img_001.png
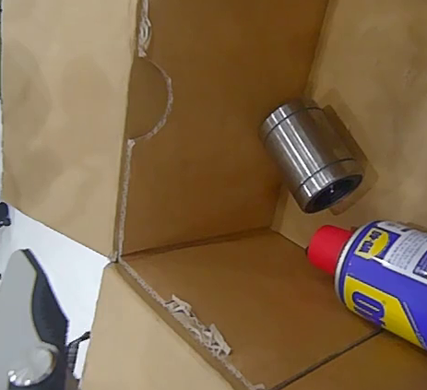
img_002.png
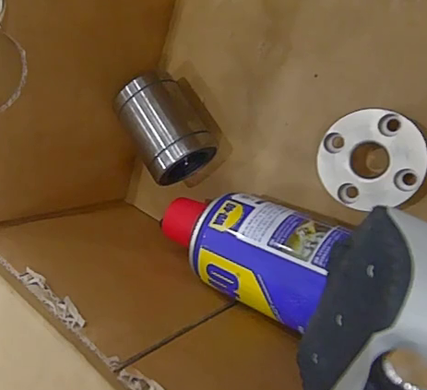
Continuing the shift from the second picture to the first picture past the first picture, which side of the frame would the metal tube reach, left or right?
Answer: right
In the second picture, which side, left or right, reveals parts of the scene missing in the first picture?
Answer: right
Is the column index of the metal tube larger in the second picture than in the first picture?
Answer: no
